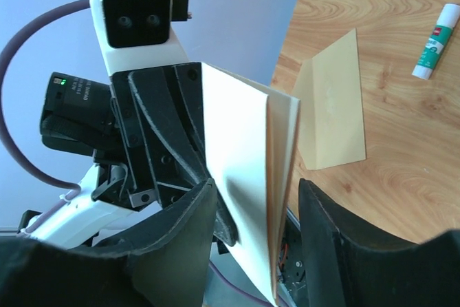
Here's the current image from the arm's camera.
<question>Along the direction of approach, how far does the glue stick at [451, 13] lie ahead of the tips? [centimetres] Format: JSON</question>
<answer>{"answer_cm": 24.9}</answer>
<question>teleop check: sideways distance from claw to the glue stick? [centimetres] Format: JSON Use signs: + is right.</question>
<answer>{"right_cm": 22.5}</answer>
